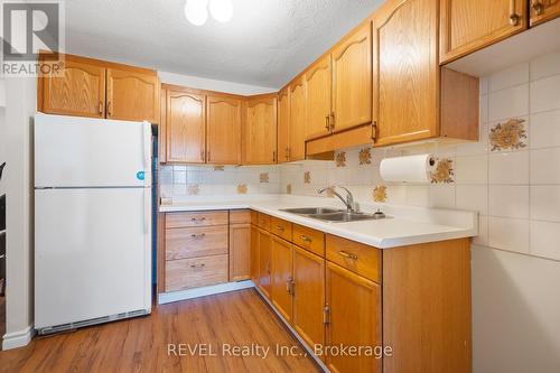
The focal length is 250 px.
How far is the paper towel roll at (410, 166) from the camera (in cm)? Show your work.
Opposite edges: (378, 168), (432, 168)
Physical span ≈ 27.7 cm
Span in the image = 432 − 378 = 54 px
Depth = focal length × physical span ÷ span in the image = 250 × 27.7 ÷ 54 = 128.2 cm
